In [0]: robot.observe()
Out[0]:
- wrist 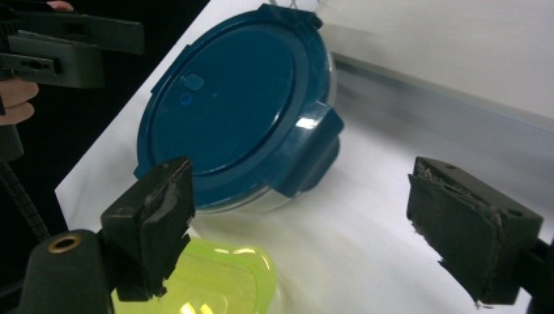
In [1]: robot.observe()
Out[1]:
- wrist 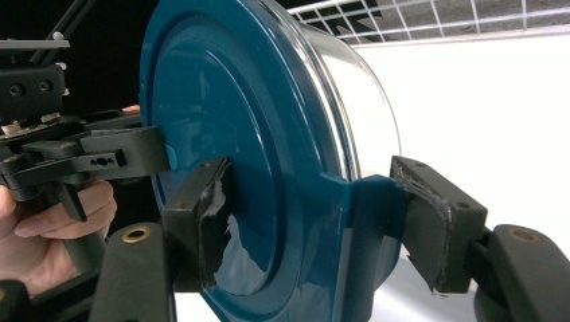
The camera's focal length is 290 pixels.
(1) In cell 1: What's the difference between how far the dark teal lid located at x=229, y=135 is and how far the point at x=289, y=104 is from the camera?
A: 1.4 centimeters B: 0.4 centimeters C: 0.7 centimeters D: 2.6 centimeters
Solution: D
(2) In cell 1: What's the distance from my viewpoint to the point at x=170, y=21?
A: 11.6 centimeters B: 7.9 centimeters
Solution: A
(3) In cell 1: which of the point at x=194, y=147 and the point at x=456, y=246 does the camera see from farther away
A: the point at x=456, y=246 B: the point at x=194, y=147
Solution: B
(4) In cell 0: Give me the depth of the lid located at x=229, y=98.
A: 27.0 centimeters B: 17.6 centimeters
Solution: B
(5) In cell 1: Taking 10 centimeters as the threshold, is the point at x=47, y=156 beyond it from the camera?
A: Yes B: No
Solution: A
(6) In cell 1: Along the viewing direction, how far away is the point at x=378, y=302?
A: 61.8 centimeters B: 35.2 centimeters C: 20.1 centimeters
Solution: B
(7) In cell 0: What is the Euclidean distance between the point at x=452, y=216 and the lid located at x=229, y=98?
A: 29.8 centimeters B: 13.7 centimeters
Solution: B
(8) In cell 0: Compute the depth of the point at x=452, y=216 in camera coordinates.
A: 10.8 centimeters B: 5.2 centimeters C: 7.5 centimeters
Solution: C
